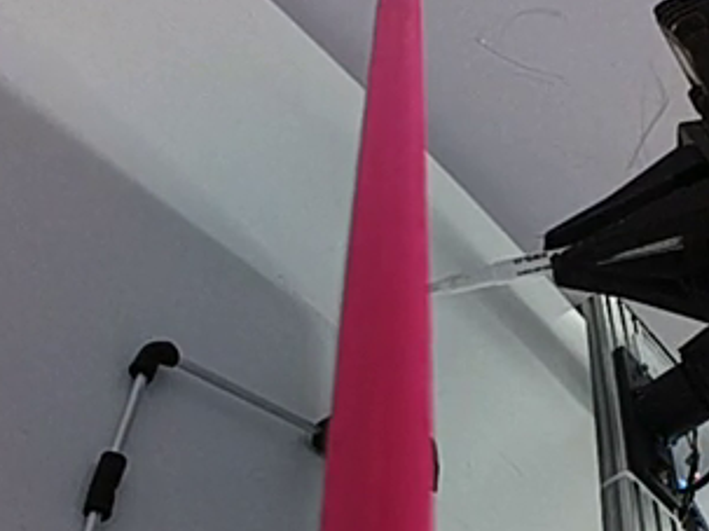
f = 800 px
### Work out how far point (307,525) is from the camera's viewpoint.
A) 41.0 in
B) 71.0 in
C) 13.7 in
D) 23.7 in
C)

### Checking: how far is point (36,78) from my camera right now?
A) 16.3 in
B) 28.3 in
A)

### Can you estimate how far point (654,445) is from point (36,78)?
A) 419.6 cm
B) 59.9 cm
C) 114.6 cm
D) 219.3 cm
B)

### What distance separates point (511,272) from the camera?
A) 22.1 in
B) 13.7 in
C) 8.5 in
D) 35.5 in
B)

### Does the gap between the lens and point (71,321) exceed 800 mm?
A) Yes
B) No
B)

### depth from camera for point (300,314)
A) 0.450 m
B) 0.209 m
A)

